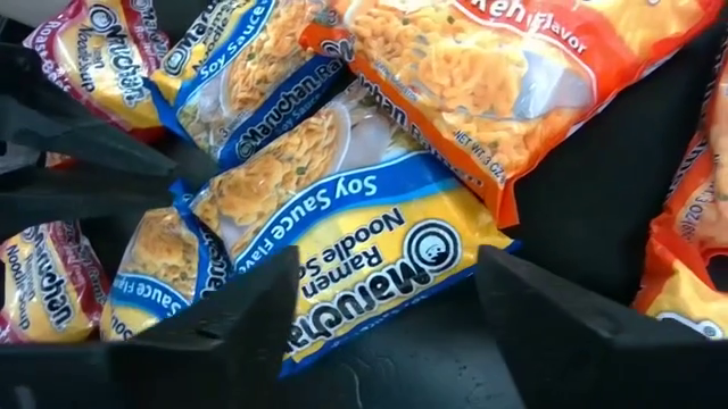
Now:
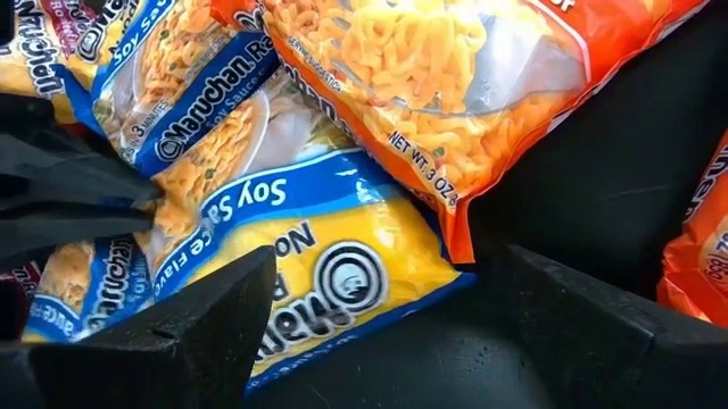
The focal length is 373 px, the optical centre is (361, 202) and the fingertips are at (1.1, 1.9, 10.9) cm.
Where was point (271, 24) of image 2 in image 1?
[359, 50]
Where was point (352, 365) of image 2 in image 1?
[401, 334]
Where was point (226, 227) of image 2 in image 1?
[322, 213]
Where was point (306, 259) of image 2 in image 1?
[397, 234]
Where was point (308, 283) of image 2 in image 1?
[399, 252]
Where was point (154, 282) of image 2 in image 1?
[236, 265]
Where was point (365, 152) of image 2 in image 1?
[432, 153]
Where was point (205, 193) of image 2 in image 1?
[299, 186]
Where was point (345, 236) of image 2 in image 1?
[428, 216]
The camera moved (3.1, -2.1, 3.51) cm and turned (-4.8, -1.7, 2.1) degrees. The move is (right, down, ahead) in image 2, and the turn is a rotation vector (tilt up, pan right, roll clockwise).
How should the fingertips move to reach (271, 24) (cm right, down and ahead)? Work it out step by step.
Match in image 1: (359, 50)
Lens distortion: small
Without the rotation = (359, 50) rotated by (4.8, 1.7, -2.1) degrees = (364, 12)
Disparity in x = 364 − 271 = 93 px
Pixels from centre = 364 − 361 = 3 px
Depth = (focal length × move right − pixels from centre × move ahead) ÷ disparity = (373 × 3.1 − 3 × 3.51) ÷ 93 = (1156.3 − 10.53) ÷ 93 = 1145.77 ÷ 93 = 12.3 cm
Right of the camera = (x − centre x) × depth ÷ focal length = (271 − 361) × 12.3 ÷ 373 = -3.0 cm
Down from the camera = (y − centre y) × depth ÷ focal length = (24 − 202) × 12.3 ÷ 373 = -5.9 cm
From the fingertips = (right, down, depth) − fingertips = (-3.0, -5.9, 12.3) − (1.1, 1.9, 10.9) = (-4.1, -7.8, 1.4) cm
Between the fingers? no
